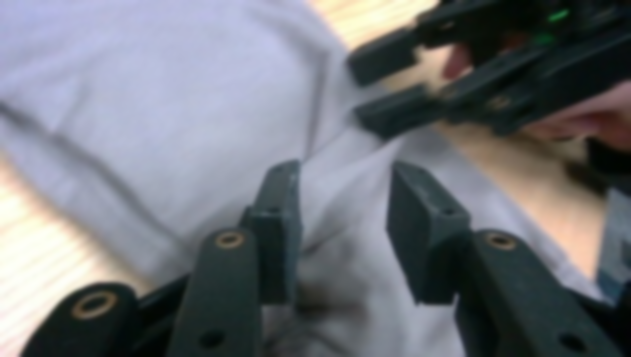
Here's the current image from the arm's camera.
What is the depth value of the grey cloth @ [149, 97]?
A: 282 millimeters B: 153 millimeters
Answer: B
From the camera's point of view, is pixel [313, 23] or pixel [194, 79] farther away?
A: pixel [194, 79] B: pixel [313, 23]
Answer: B
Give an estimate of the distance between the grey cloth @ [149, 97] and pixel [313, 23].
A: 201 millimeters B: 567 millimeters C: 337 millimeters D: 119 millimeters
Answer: D
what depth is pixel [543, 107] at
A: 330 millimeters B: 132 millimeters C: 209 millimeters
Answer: B
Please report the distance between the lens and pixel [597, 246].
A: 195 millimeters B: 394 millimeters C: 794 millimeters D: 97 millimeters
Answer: A
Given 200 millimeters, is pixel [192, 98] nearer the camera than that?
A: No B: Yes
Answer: B
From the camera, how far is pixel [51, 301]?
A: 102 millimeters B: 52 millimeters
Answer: A
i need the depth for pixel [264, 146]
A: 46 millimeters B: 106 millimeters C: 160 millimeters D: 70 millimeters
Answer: C
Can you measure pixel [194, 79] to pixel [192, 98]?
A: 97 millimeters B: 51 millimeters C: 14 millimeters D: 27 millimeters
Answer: C
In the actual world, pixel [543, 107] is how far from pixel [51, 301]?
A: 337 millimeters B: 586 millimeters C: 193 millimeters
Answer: C
